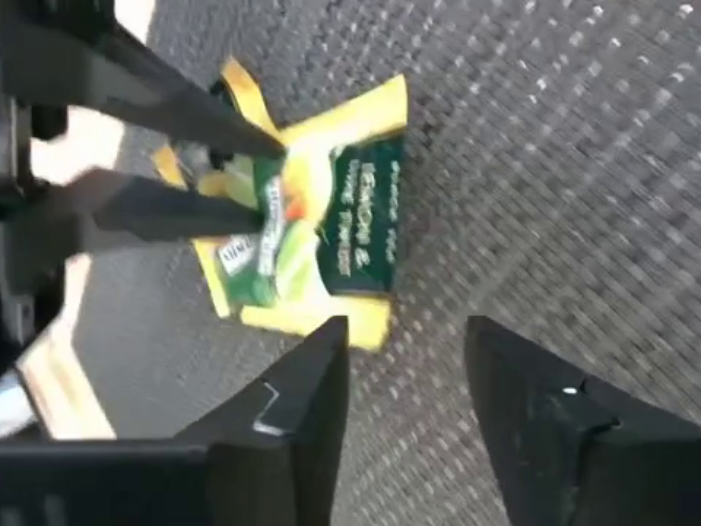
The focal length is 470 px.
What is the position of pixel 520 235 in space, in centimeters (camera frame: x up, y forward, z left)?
(0.7, 11.5, -4.2)

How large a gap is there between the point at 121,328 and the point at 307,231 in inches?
7.08

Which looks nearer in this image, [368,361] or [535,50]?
[535,50]

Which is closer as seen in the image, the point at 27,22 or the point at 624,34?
the point at 624,34

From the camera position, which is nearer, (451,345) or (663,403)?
(663,403)

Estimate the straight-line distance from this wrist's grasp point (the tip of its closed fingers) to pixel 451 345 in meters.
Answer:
0.028

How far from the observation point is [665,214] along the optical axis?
0.094m

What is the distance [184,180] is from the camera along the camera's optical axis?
200 mm

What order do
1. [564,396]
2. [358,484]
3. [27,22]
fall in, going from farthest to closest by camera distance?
[358,484] > [27,22] > [564,396]

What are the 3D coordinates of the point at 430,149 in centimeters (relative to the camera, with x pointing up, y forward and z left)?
(3.1, 12.9, -2.2)

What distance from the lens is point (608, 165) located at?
0.100 m

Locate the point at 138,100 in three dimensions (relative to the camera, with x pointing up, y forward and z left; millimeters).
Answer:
(49, 146, 64)

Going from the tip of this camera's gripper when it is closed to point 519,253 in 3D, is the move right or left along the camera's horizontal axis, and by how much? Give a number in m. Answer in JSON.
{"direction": "right", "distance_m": 0.027}

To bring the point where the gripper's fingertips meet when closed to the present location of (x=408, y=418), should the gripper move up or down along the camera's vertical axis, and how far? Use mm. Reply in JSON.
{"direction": "down", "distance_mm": 30}

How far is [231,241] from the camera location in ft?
0.601

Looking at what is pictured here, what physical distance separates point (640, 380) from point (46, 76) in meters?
0.173

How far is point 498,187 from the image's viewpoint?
0.386 ft

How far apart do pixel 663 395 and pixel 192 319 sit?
191 mm

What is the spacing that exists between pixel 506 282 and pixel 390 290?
0.036 metres

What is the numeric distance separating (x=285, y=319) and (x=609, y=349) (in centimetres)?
10.5

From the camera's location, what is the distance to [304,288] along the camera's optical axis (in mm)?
161

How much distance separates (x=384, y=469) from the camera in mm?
157

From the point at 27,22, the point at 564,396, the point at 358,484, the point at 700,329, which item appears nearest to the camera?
the point at 564,396

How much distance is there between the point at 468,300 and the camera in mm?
128

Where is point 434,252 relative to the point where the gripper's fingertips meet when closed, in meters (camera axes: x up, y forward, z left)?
(0.021, 0.024, -0.008)

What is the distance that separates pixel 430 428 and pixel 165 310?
0.157 m

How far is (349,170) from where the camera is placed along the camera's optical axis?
143mm
